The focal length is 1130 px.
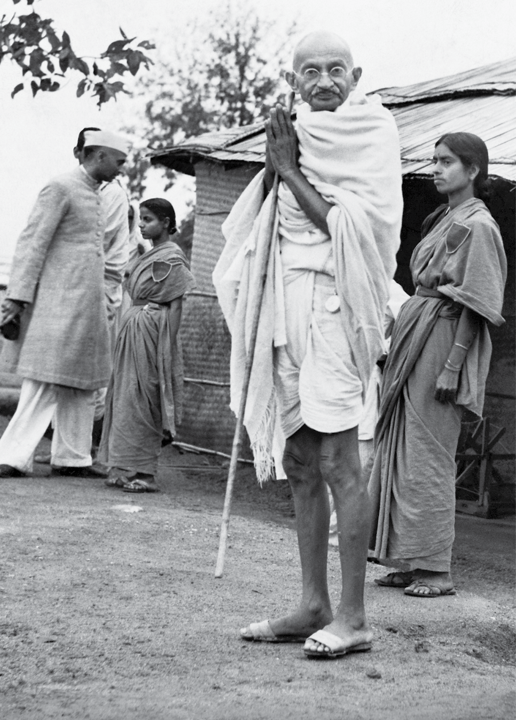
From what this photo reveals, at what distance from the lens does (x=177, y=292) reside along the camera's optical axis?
7.82 meters

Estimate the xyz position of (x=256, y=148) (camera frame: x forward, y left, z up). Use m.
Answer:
(9.52, 0.01, 1.78)

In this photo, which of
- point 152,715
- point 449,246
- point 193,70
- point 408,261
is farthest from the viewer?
point 193,70

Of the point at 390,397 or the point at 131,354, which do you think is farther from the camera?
the point at 131,354

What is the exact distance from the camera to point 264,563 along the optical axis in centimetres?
518

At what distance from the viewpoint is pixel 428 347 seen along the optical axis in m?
4.94

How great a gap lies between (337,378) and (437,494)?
64.2 inches

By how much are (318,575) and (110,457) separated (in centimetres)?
430

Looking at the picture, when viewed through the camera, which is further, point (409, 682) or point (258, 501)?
point (258, 501)

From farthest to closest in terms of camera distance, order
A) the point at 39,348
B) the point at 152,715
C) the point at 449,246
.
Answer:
the point at 39,348 > the point at 449,246 > the point at 152,715

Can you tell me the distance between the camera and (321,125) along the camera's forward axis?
3.55 metres

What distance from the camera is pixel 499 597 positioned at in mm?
5141

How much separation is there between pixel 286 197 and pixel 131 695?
63.3 inches

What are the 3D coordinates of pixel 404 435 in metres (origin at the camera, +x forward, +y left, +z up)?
(4.99, -0.64, -0.33)

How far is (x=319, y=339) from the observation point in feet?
11.5

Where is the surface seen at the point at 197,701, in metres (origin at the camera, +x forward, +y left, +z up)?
(2.95, 0.16, -0.89)

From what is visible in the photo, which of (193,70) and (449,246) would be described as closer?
(449,246)

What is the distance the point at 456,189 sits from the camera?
5.02m

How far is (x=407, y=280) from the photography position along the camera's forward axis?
9727mm

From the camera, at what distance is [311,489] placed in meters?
3.61

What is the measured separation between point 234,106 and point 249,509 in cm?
1681

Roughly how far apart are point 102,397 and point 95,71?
5436 millimetres

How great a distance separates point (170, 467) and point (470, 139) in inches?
200
